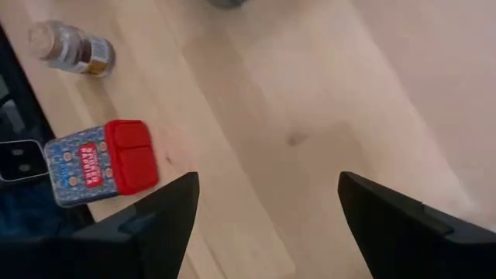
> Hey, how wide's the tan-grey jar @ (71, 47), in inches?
1.6 inches
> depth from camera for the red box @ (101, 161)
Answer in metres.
0.217 metres
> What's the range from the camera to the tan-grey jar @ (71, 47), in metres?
0.214 metres
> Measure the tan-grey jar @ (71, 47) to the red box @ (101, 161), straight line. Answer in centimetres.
10.1 centimetres
